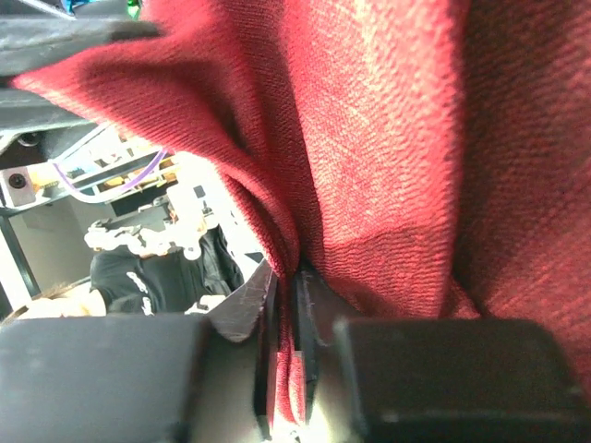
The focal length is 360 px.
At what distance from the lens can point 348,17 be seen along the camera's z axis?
0.066 m

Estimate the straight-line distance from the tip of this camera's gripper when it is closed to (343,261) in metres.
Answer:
0.053

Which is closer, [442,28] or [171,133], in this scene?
[442,28]

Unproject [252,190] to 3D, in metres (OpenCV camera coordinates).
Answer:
(-0.012, -0.008, 0.097)

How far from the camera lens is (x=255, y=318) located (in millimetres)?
81

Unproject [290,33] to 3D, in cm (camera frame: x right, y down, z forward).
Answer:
(-0.2, -4.4, 8.5)

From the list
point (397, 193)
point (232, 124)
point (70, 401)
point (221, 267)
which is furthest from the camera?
point (221, 267)

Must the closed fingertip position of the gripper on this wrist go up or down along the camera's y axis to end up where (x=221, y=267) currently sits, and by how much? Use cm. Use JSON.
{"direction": "down", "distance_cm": 12.6}

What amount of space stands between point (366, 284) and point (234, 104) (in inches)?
2.30

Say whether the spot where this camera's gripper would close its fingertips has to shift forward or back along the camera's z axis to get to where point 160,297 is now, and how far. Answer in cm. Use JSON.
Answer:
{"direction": "forward", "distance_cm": 85.8}

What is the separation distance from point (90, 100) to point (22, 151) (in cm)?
7.3

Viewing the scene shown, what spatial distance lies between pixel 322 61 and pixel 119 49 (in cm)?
4.4

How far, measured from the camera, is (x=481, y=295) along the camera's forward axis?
0.073 metres

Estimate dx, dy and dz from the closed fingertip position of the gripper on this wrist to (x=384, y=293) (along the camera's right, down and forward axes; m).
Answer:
(0.025, 0.000, -0.059)

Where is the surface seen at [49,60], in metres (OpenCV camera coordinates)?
(-0.053, -0.034, 0.076)

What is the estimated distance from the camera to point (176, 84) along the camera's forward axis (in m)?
0.087

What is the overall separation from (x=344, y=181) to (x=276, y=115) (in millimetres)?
27

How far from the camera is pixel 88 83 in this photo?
0.076 m

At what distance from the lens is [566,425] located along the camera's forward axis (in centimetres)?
2.8

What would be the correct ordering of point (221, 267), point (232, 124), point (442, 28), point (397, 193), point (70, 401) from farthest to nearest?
point (221, 267), point (232, 124), point (397, 193), point (442, 28), point (70, 401)

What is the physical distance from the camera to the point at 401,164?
0.071 m

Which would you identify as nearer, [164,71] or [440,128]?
[440,128]

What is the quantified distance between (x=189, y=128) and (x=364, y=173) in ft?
0.139

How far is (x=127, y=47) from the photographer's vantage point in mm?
79

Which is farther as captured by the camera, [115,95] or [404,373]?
[115,95]

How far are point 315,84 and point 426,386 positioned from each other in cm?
7.1

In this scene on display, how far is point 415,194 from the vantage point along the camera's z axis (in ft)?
0.233
